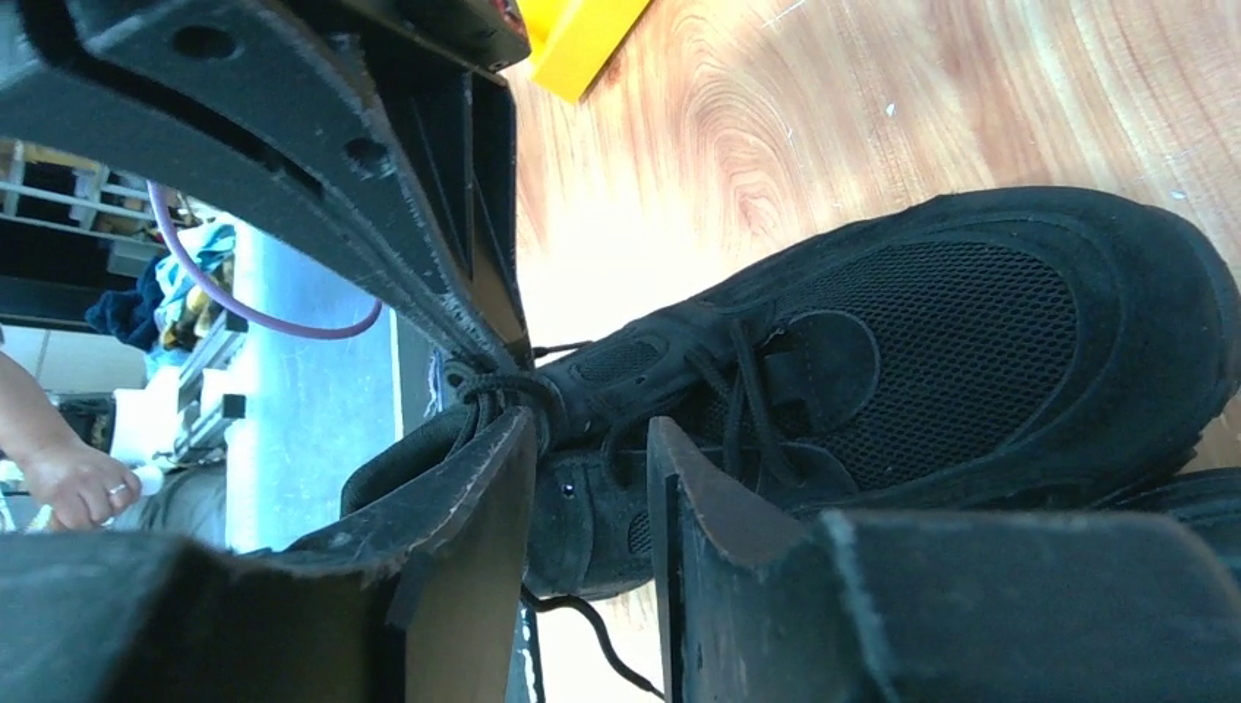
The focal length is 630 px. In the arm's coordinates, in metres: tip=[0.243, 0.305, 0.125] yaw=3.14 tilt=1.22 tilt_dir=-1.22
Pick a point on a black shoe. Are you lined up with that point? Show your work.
Black shoe: pixel (1200, 497)
Going straight down, the gripper lands at: (810, 440)
Error right in the image: about 0.104 m
Error up in the image: about -0.018 m
Image right, in the arm's axes = (cos(yaw), sin(yaw)) = (cos(3.14), sin(3.14)) = (-1.000, 0.002)
Image up, in the arm's axes = (-sin(yaw), cos(yaw)) = (-0.002, -1.000)
Move = error right * image right + error up * image up = 0.104 * (-1.000, 0.002) + (-0.018) * (-0.002, -1.000) = (-0.104, 0.018) m
Goal = tip + move = (0.243, 0.305) + (-0.104, 0.018) = (0.139, 0.323) m
Distance to move = sqrt((-0.104)^2 + 0.018^2) = 0.106 m
Lined up (within 0.02 m)? 0.106 >= 0.02, so no
